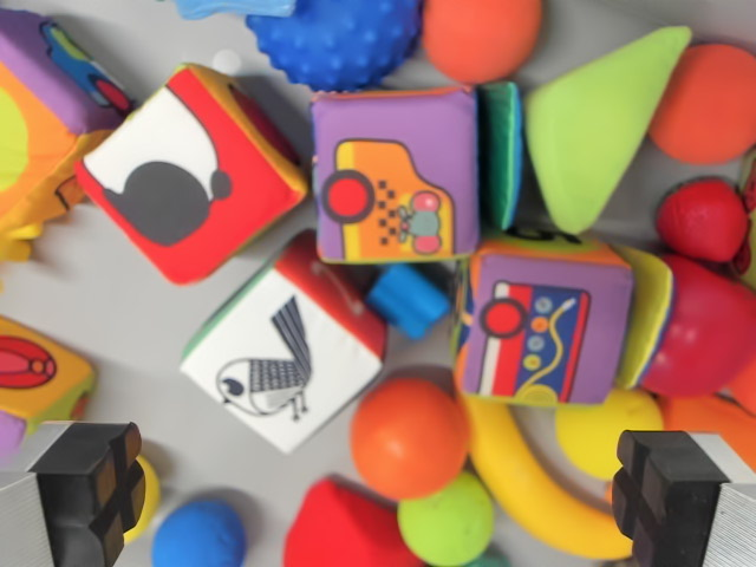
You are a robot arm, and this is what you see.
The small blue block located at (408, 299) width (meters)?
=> 0.044 m
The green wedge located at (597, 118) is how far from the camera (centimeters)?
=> 27.0 cm
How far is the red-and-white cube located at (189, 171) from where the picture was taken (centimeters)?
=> 27.9 cm
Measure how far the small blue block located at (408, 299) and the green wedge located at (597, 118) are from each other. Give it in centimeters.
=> 14.0 cm
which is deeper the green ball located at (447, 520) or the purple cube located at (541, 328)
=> the green ball
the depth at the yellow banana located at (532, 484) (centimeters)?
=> 37.9 cm
